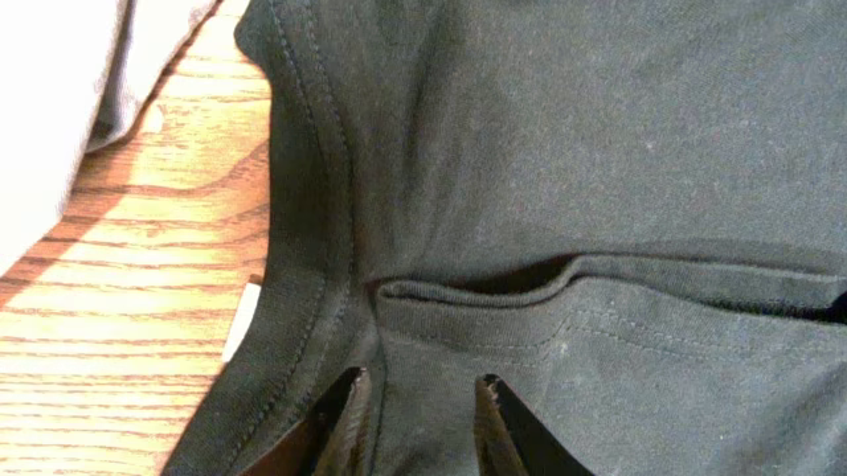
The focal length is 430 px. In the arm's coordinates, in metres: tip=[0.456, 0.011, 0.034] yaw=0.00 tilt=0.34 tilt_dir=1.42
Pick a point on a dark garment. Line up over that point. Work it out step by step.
Dark garment: pixel (560, 163)
Where the gripper would land: (415, 337)
Gap right in the picture ≈ 0.041 m
Gap up in the picture ≈ 0.052 m
Picture right, in the arm's axes = (cos(yaw), sin(yaw)) = (cos(0.00), sin(0.00)) = (1.000, 0.000)
Picture up, in the arm's axes = (-sin(yaw), cos(yaw)) = (0.000, 1.000)
Move = gap right × picture right + gap up × picture up = 0.041 × (1.000, 0.000) + 0.052 × (0.000, 1.000) = (0.041, 0.052) m
Target = tip + move = (0.456, 0.011) + (0.041, 0.052) = (0.497, 0.063) m
Length of the move = √(0.041² + 0.052²) = 0.066 m
Lined up before moving (within 0.02 m)? 0.066 ≥ 0.02, so no
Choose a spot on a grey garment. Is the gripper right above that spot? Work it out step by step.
Grey garment: pixel (86, 64)
Where the gripper would land: (415, 337)
Gap right in the picture ≈ -0.073 m
Gap up in the picture ≈ 0.071 m
Picture right, in the arm's axes = (cos(yaw), sin(yaw)) = (cos(0.00), sin(0.00)) = (1.000, 0.000)
Picture up, in the arm's axes = (-sin(yaw), cos(yaw)) = (0.000, 1.000)
Move = gap right × picture right + gap up × picture up = -0.073 × (1.000, 0.000) + 0.071 × (0.000, 1.000) = (-0.073, 0.071) m
Target = tip + move = (0.456, 0.011) + (-0.073, 0.071) = (0.383, 0.082) m
Length of the move = √((-0.073)² + 0.071²) = 0.102 m
Lined up (within 0.02 m)? 0.102 ≥ 0.02, so no
